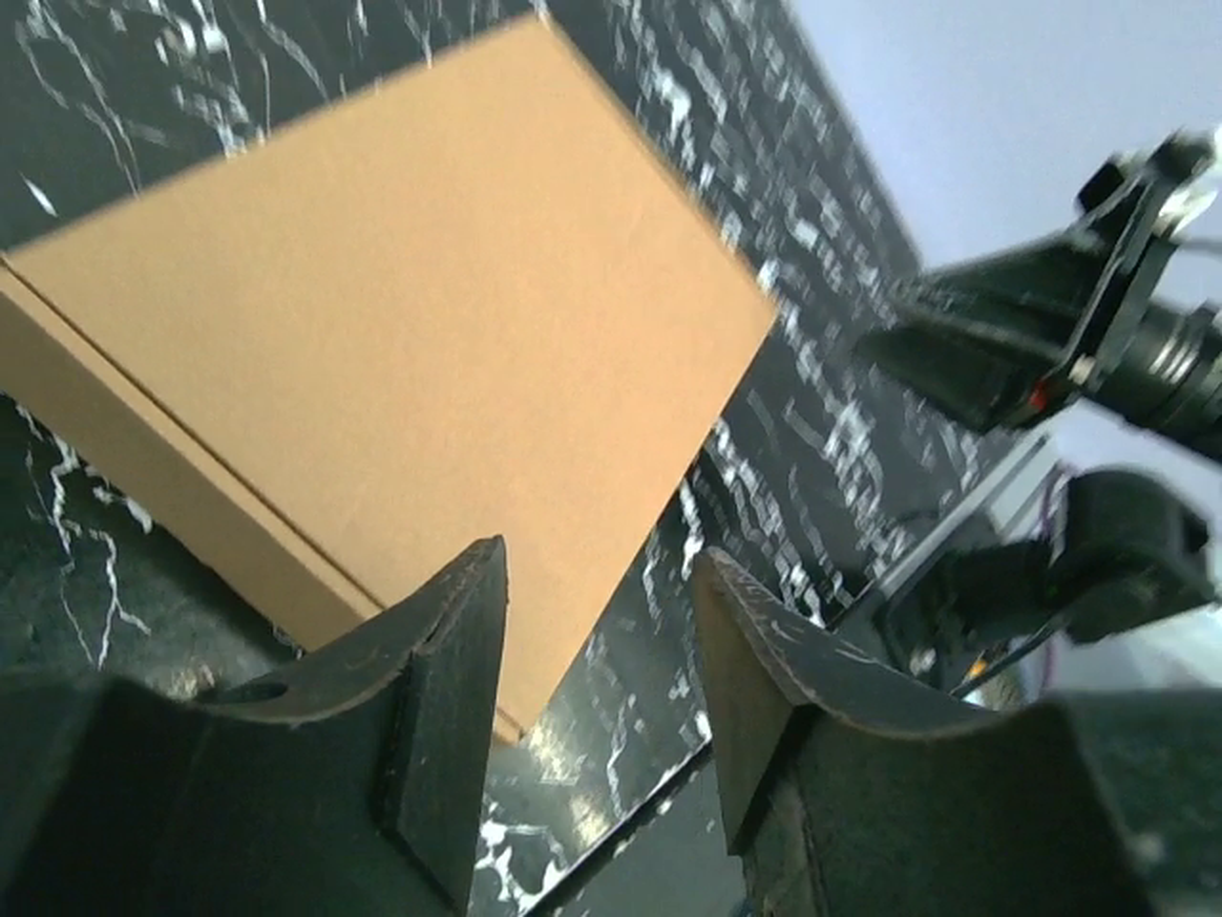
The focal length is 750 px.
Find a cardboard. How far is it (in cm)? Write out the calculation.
Location: (405, 333)
Edge pixels: (221, 161), (648, 526)
Span in the image = √((648 − 221)² + (526 − 161)²) = 562 px
Actual span ≈ 17.7 cm
Depth = focal length × actual span ÷ span in the image = 750 × 17.7 ÷ 562 = 23.6 cm
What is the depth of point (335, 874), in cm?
6.4
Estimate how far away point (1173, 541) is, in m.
0.390
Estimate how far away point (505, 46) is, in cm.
31.1
